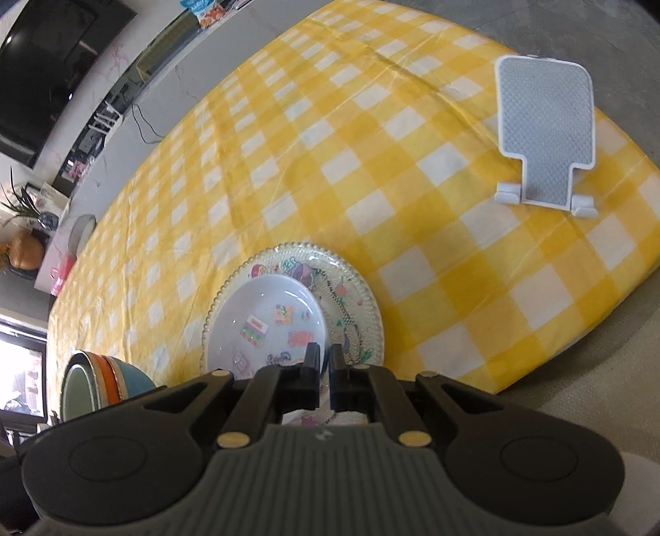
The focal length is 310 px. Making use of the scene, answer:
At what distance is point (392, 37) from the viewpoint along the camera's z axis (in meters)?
0.27

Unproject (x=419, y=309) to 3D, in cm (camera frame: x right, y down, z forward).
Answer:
(5.7, 1.9, 18.2)

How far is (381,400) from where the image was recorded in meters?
0.07

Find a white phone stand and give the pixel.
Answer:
[545,128]

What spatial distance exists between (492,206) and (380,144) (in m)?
0.11

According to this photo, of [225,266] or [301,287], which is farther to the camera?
[225,266]

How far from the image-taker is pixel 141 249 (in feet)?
1.27

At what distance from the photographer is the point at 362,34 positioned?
0.988ft

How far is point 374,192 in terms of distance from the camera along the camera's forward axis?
0.729ft

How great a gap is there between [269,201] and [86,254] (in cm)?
57.2

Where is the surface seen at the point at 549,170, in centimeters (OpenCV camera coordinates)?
(13.5, -6.5, 14.1)

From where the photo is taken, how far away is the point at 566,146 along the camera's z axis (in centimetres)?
12.9

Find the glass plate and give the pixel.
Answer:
[355, 297]

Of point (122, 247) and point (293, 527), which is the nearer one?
point (293, 527)

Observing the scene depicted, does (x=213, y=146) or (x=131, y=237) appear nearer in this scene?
(x=213, y=146)

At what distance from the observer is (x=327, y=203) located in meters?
0.24

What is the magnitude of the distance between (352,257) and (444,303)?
2.86 inches

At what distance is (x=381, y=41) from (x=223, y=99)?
26.3 cm

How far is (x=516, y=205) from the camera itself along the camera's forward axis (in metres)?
0.17
